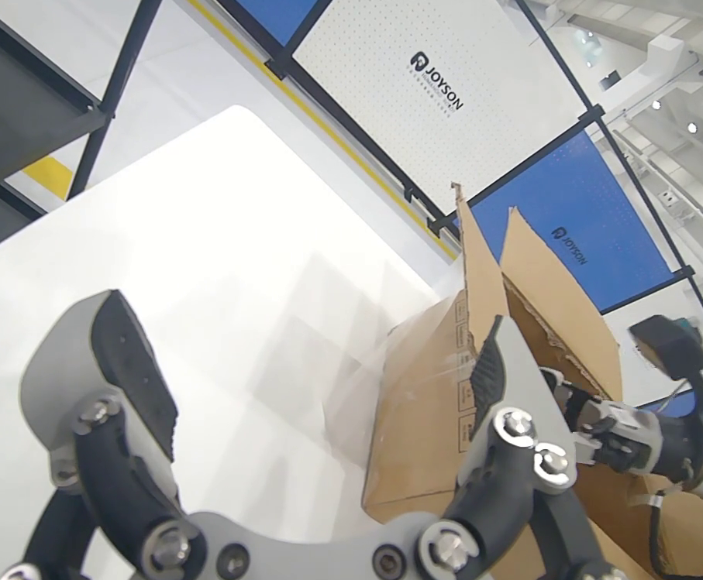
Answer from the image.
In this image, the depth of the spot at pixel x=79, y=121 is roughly 55.1 centimeters.
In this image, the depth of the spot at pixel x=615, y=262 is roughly 273.8 centimeters.
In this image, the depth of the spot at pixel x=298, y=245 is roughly 45.8 centimeters.
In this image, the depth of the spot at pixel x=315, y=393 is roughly 36.3 centimeters.
